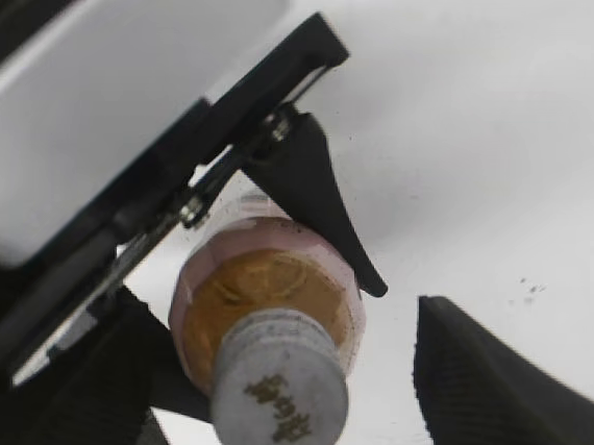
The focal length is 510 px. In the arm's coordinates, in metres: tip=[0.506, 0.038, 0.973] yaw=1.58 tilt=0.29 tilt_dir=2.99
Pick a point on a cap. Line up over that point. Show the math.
Cap: pixel (279, 393)
Spot straight below the gripper: (287, 338)
Error right in the picture ≈ -0.003 m
Error up in the picture ≈ -0.005 m
Picture right, in the arm's axes = (cos(yaw), sin(yaw)) = (cos(1.58), sin(1.58)) = (-0.009, 1.000)
Picture up, in the arm's axes = (-sin(yaw), cos(yaw)) = (-1.000, -0.009)
Move = error right × picture right + error up × picture up = -0.003 × (-0.009, 1.000) + (-0.005) × (-1.000, -0.009) = (0.005, -0.003) m
Goal = tip + move = (0.506, 0.038) + (0.005, -0.003) = (0.511, 0.035) m
Distance to move = √(0.005² + (-0.003)²) = 0.006 m
Already lined up (within 0.02 m)? 0.006 < 0.02, so yes
